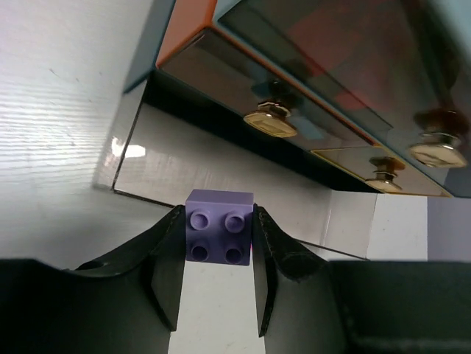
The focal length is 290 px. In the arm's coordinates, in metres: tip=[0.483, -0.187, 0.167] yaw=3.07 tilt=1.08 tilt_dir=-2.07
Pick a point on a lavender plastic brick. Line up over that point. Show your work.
Lavender plastic brick: at (218, 214)
Going straight down, the gripper lands at: (219, 212)
Error right in the image ~ -0.011 m
Error up in the image ~ 0.000 m
Image right, in the arm's axes = (cos(yaw), sin(yaw)) = (cos(3.07), sin(3.07)) = (-0.997, 0.072)
Image up, in the arm's axes = (-sin(yaw), cos(yaw)) = (-0.072, -0.997)
Move = error right * image right + error up * image up = -0.011 * (-0.997, 0.072) + 0.000 * (-0.072, -0.997) = (0.011, -0.001) m
New position = tip + move = (0.483, -0.187) + (0.011, -0.001) = (0.494, -0.188) m
Distance to move = sqrt(0.011**2 + (-0.001)**2) = 0.011 m
Lined up before the move (within 0.02 m)? 0.011 < 0.02, so yes
